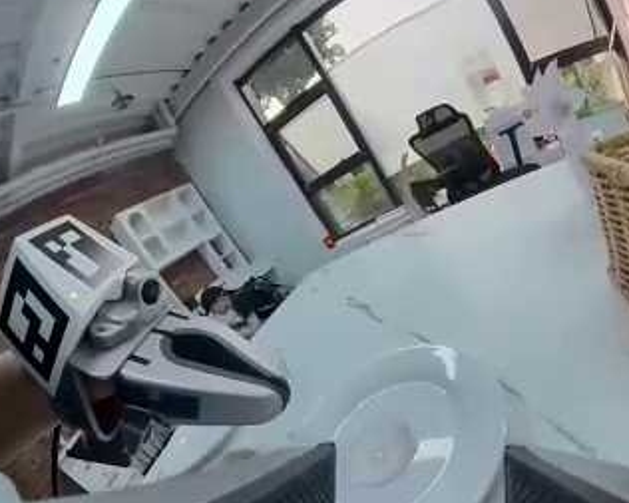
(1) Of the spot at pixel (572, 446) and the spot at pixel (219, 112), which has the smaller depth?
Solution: spot at pixel (572, 446)
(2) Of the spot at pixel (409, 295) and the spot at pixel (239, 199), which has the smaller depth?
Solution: spot at pixel (409, 295)
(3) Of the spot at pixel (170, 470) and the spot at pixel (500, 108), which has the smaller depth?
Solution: spot at pixel (170, 470)
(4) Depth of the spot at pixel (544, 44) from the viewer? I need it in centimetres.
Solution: 195
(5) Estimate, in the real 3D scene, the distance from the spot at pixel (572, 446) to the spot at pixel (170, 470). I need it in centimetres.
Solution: 41
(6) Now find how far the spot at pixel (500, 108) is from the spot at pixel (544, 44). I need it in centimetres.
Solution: 94
